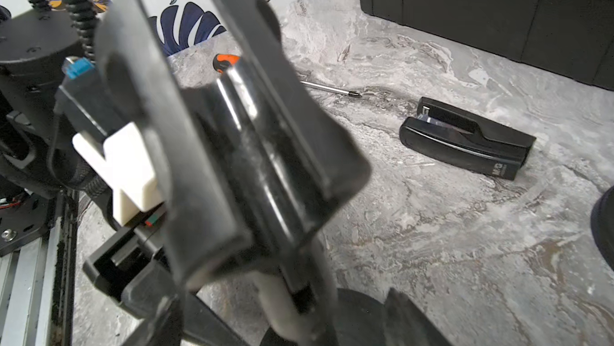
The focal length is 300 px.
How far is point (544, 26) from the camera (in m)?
0.327
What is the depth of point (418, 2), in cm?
45.5
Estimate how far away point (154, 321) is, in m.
0.079
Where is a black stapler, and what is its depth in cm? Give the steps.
Pixel: (448, 133)
Edge pixels: (455, 165), (474, 114)
Apparent span = √((474 - 455)² + (165 - 114)²) = 54 px
Actual span ≈ 4.9 cm
Depth = focal length · actual span / apparent span = 300 · 4.9 / 54 = 27.2 cm
